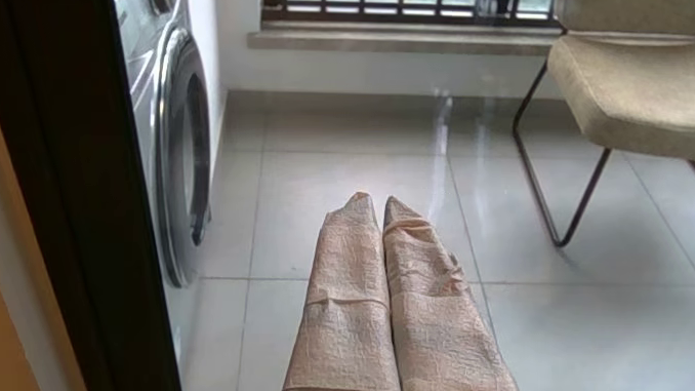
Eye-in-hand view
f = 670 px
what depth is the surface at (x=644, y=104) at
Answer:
Around 1.55 metres.
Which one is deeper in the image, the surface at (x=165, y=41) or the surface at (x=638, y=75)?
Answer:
That would be the surface at (x=638, y=75).
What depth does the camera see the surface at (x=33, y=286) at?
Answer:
0.62 metres.
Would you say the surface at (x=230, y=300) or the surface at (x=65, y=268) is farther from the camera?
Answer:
the surface at (x=230, y=300)
